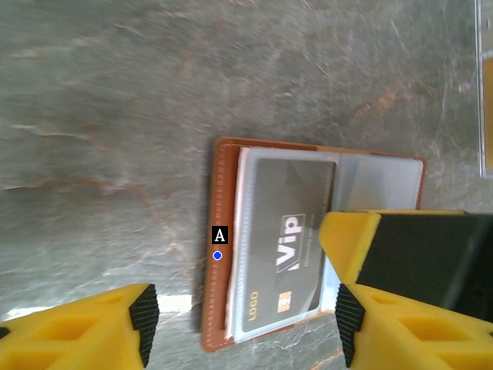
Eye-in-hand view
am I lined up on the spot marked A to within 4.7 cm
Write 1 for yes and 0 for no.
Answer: 1
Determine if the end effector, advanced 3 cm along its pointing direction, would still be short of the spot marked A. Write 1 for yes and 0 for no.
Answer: 1
